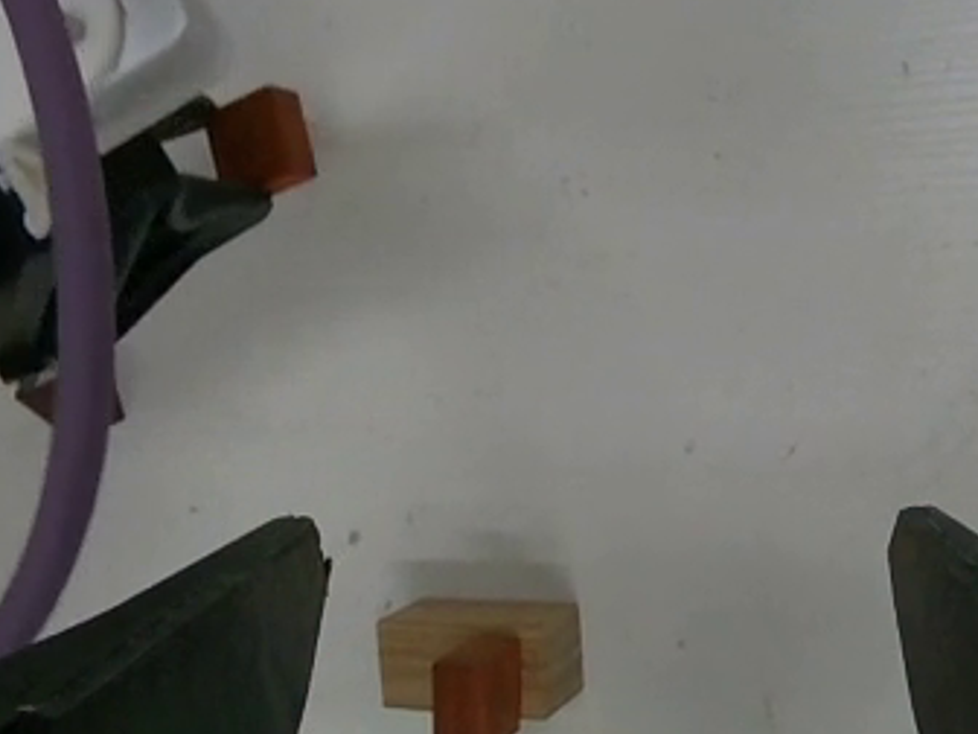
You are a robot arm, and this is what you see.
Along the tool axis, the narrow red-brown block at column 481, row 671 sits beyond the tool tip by 7 centimeters.
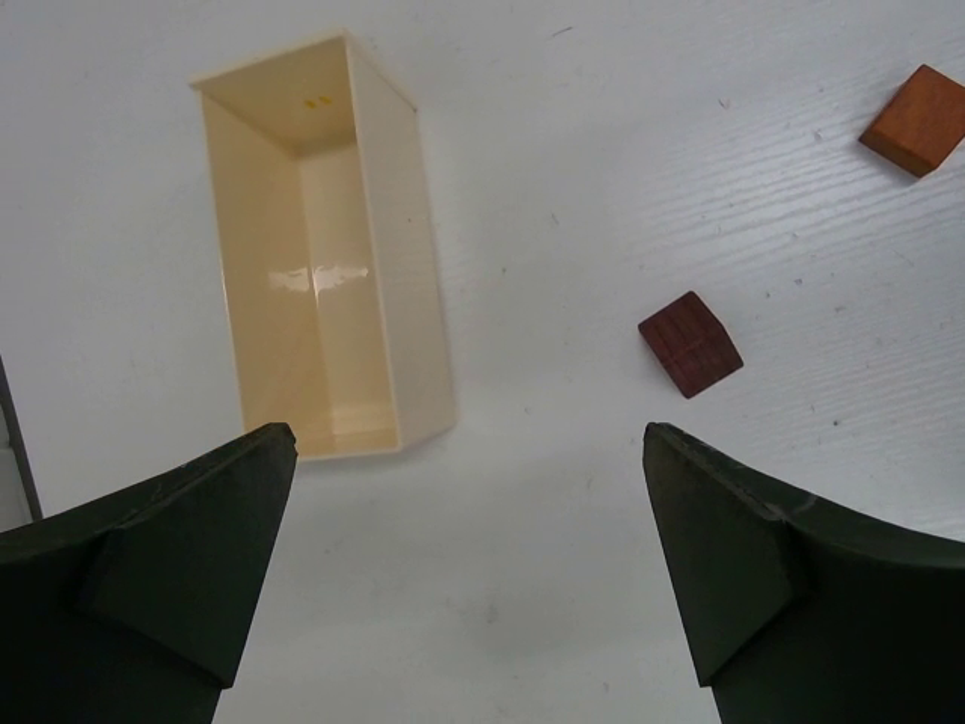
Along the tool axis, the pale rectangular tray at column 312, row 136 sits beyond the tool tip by 20 centimeters.
